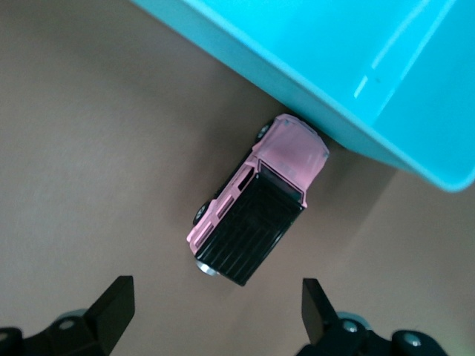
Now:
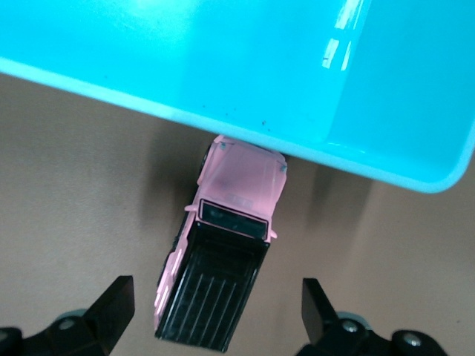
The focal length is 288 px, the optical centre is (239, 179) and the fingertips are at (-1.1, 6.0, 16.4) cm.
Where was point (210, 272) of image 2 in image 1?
[253, 216]
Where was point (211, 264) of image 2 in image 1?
[257, 209]
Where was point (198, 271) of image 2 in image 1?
[245, 212]
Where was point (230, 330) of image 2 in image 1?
[252, 270]
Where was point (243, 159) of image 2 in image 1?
[298, 137]
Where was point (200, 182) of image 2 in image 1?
[257, 148]
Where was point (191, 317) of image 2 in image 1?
[229, 248]
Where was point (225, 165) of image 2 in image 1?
[283, 138]
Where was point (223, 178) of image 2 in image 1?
[279, 148]
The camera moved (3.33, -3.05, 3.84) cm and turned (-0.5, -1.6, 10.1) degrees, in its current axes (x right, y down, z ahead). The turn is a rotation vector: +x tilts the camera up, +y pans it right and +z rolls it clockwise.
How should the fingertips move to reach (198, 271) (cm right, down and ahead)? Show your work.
Match in image 1: (245, 212)
Lens distortion: small
With the camera's turn undone = (245, 212) rotated by (0.5, 1.6, -10.1) degrees = (258, 207)
Shift in y = 207 - 271 = -64 px
Pixels from centre = 207 - 179 = 28 px
Depth = (focal length * move down - pixels from centre * move ahead) / shift = (288 * (-3.05) - 28 * 3.84) / (-64) = (-878.4 - 107.52) / (-64) = -985.92 / (-64) = 15.4 cm
Right of the camera = (x - centre x) * depth / focal length = (198 - 239) * 15.4 / 288 = -2.2 cm
Down from the camera = (y - centre y) * depth / focal length = (271 - 179) * 15.4 / 288 = 4.9 cm
Offset = (right, down, depth) - fingertips = (-2.2, 4.9, 15.4) - (-1.1, 6.0, 16.4) = (-1.1, -1.1, -1.0) cm
Is that point where the fingertips would close? maybe
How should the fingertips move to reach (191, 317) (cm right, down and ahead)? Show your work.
Match in image 1: (229, 248)
Lens distortion: small
With the camera's turn undone = (229, 248) rotated by (0.5, 1.6, -10.1) degrees = (249, 245)
Shift in y = 245 - 317 = -72 px
Pixels from centre = 245 - 179 = 66 px
Depth = (focal length * move down - pixels from centre * move ahead) / shift = (288 * (-3.05) - 66 * 3.84) / (-72) = (-878.4 - 253.44) / (-72) = -1131.84 / (-72) = 15.7 cm
Right of the camera = (x - centre x) * depth / focal length = (191 - 239) * 15.7 / 288 = -2.6 cm
Down from the camera = (y - centre y) * depth / focal length = (317 - 179) * 15.7 / 288 = 7.5 cm
Offset = (right, down, depth) - fingertips = (-2.6, 7.5, 15.7) - (-1.1, 6.0, 16.4) = (-1.5, 1.5, -0.7) cm
Is that point where the fingertips would close? maybe
